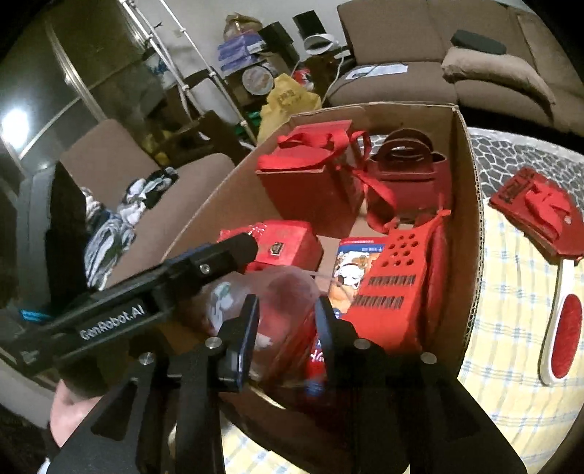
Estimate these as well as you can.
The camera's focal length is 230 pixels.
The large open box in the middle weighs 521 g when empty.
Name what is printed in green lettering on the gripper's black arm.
The lettering is white, not green
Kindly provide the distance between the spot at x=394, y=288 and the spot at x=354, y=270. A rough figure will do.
6cm
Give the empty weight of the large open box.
521 g
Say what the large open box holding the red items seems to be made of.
Cardboard
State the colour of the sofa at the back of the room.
Brown
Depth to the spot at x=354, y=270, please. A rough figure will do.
19cm
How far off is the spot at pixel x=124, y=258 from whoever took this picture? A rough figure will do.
58cm
